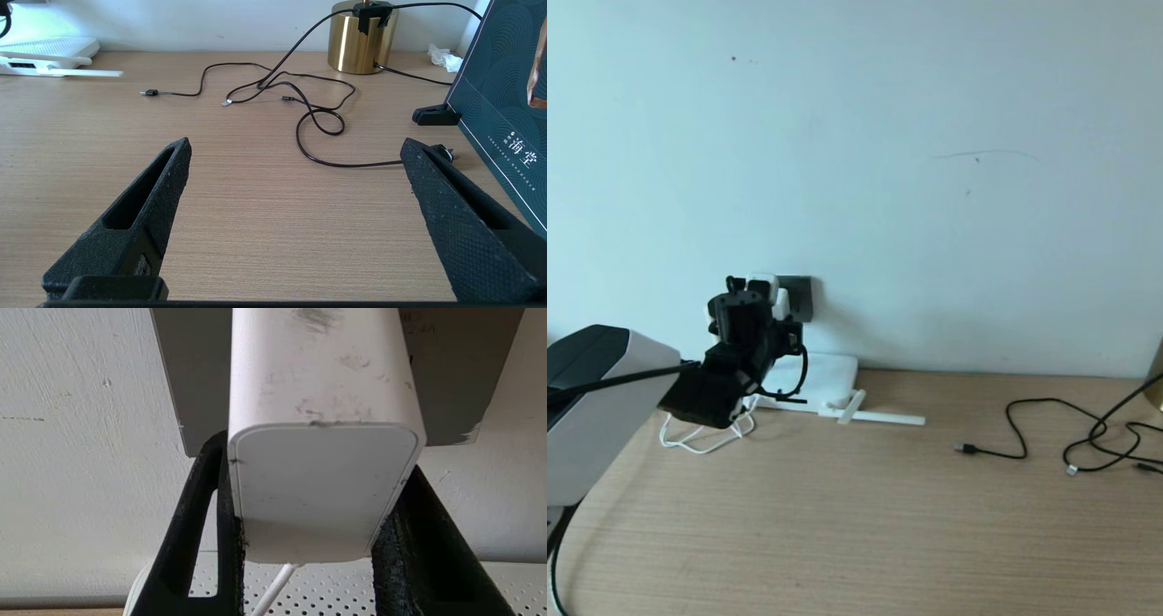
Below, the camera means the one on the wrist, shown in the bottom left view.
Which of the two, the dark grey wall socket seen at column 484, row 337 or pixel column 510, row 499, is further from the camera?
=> That would be pixel column 510, row 499.
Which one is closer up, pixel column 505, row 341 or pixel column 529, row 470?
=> Pixel column 505, row 341 sits closer.
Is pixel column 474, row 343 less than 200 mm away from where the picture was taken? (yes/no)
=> yes
